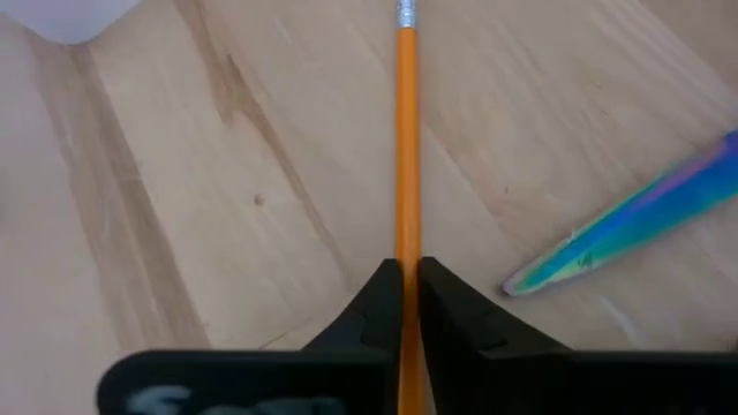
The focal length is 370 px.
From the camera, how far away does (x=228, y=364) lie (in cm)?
3.5

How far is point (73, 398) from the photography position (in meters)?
0.108

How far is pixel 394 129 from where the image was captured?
124 millimetres

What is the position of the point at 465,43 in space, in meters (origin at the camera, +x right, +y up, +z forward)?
(0.033, 0.059, 0.131)

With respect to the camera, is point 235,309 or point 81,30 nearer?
point 235,309

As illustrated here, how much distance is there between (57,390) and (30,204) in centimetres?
6.3

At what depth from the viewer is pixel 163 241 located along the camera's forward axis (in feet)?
0.390

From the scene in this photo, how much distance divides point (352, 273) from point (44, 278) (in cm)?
10.0

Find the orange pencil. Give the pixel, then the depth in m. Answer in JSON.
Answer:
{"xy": [405, 137], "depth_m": 0.119}

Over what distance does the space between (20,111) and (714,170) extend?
233 millimetres

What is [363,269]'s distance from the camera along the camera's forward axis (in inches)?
4.39

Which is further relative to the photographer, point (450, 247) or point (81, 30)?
point (81, 30)

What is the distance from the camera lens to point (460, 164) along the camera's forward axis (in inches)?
4.68

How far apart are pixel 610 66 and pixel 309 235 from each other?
0.115m

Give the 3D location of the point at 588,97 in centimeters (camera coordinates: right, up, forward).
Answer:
(7.2, 3.7, 12.2)

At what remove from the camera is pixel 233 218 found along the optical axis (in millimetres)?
119

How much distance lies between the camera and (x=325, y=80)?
0.131 metres
